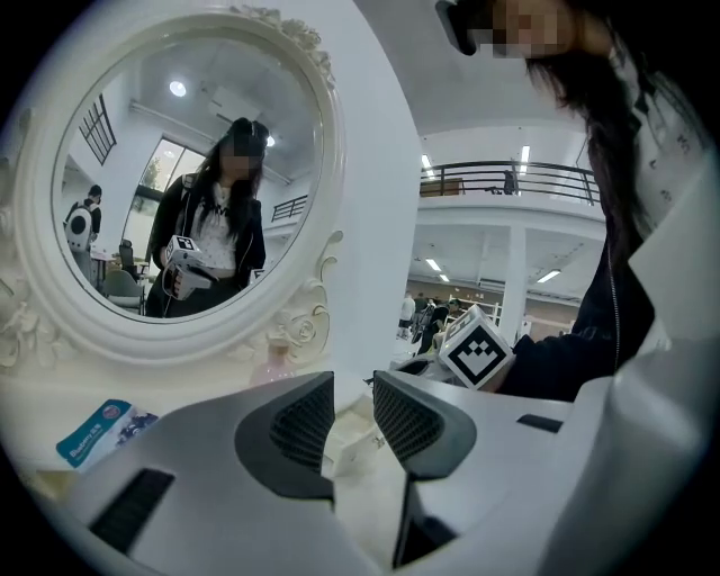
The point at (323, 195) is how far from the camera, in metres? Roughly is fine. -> 0.33 m
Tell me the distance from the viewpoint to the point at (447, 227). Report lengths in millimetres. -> 2717 mm
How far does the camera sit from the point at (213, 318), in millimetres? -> 199 mm
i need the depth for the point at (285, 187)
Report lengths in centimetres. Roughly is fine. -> 39 cm
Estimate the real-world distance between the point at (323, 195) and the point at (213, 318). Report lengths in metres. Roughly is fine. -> 0.30 m
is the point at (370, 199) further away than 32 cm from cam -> Yes
